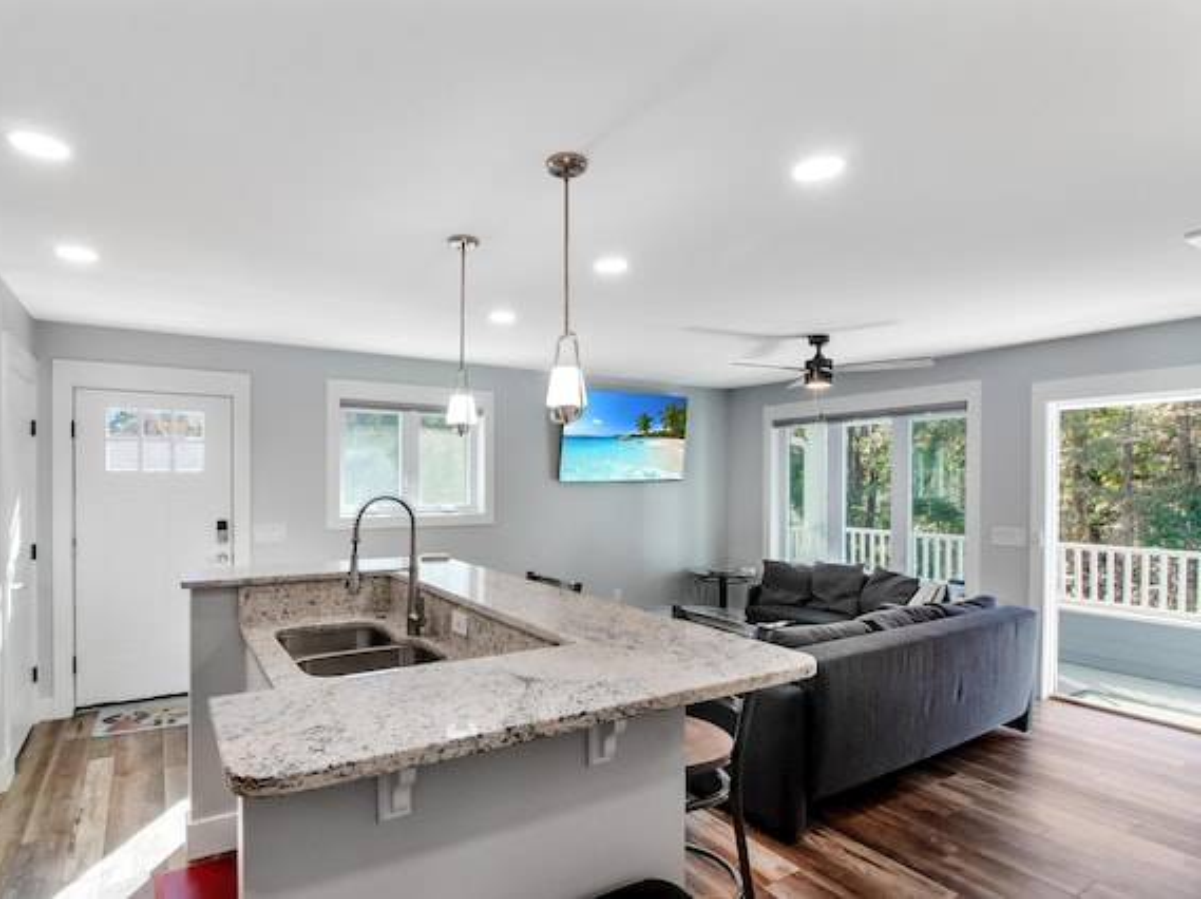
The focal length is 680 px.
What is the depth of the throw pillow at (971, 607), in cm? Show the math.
Edges: (943, 610), (996, 600)
Physical size: about 31.4 cm
Size in pixels = sqrt((996 - 943)^2 + (610 - 600)^2) = 54 px
Distance from the camera = focal length * physical size / size in pixels = 680 * 31.4 / 54 = 395.4 cm
